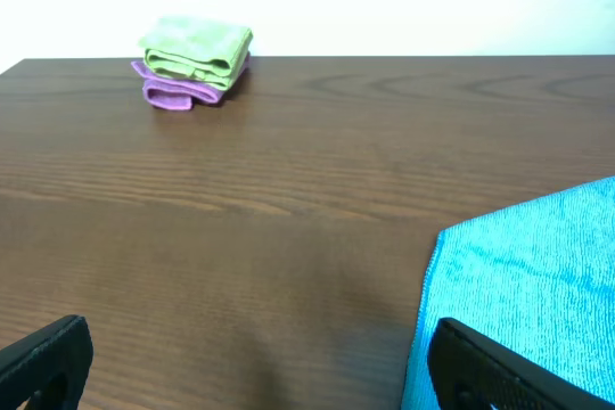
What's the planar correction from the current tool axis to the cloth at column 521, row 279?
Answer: right by 18.6cm / down by 8.8cm
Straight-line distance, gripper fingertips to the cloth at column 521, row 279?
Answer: 24.8cm
